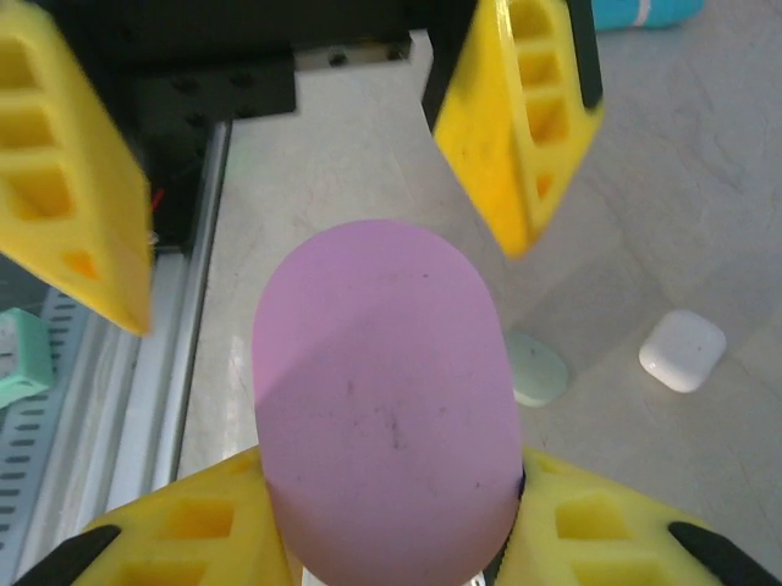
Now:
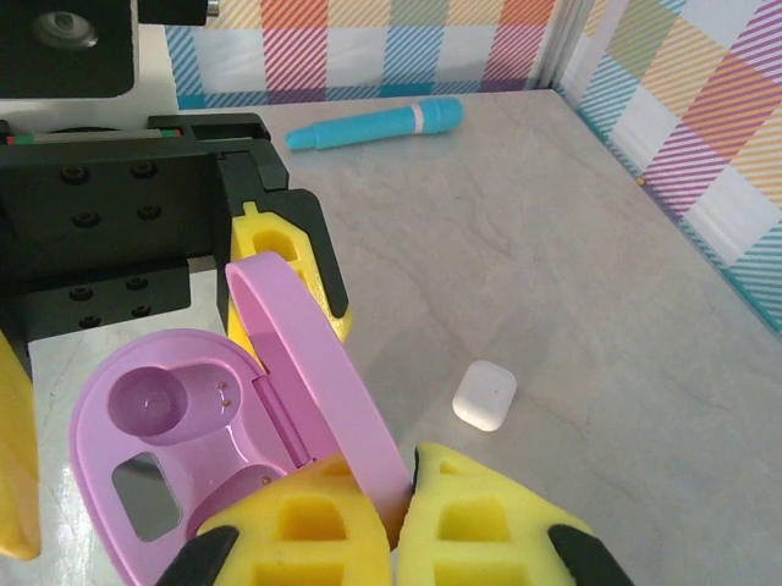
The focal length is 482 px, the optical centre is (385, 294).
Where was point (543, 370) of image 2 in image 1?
[762, 334]
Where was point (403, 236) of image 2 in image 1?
[603, 152]
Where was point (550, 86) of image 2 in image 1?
out of view
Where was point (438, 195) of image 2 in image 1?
[652, 106]
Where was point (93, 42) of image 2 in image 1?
moved
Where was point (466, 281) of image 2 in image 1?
[674, 214]
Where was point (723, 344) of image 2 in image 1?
out of view
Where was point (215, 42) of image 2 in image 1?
out of view
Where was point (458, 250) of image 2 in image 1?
[670, 176]
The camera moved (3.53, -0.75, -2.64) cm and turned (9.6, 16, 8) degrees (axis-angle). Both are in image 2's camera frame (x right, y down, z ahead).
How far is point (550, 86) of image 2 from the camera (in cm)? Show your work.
Same point in image 1: out of view, so can't triangulate
Depth ≈ 81.0 cm
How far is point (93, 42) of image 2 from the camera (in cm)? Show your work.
Same point in image 1: it moved, so can't triangulate
Depth ≈ 9.2 cm
